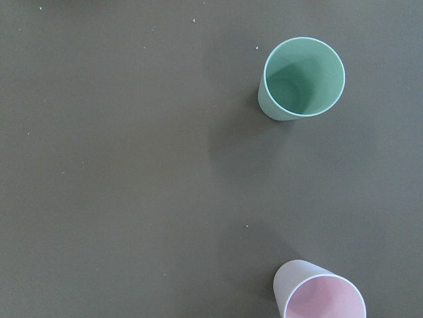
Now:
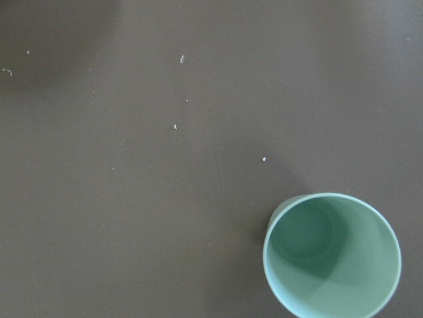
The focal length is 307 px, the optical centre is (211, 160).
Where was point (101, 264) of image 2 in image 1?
[131, 118]
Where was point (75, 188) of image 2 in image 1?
[114, 60]
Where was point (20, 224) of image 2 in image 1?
[65, 86]
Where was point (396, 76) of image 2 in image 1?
out of view
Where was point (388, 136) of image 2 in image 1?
[339, 38]
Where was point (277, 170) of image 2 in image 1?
[265, 56]
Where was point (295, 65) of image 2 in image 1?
out of view
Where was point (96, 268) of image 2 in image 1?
[127, 121]
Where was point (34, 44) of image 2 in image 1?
out of view
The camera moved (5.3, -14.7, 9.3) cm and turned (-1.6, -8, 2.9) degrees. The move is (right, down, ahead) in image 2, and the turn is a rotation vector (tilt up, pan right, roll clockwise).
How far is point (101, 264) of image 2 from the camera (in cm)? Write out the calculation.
Match in image 1: (131, 118)
Lens distortion: small
Without the rotation = (131, 118) rotated by (1.6, 8, -2.9) degrees = (173, 113)
Parallax in y = 113 − 264 = -151 px
Pixels from centre = 113 − 160 = -47 px
Depth = (focal length × move down − pixels from centre × move ahead) ÷ parallax = (307 × (-14.7) − (-47) × 9.3) ÷ (-151) = (-4512.9 − (-437.1)) ÷ (-151) = -4075.8 ÷ (-151) = 27.0 cm
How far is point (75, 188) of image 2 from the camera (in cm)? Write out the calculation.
Match in image 1: (114, 60)
Lens distortion: small
Without the rotation = (114, 60) rotated by (1.6, 8, -2.9) degrees = (154, 58)
Parallax in y = 58 − 188 = -130 px
Pixels from centre = 58 − 160 = -102 px
Depth = (focal length × move down − pixels from centre × move ahead) ÷ parallax = (307 × (-14.7) − (-102) × 9.3) ÷ (-130) = (-4512.9 − (-948.6)) ÷ (-130) = -3564.3 ÷ (-130) = 27.4 cm
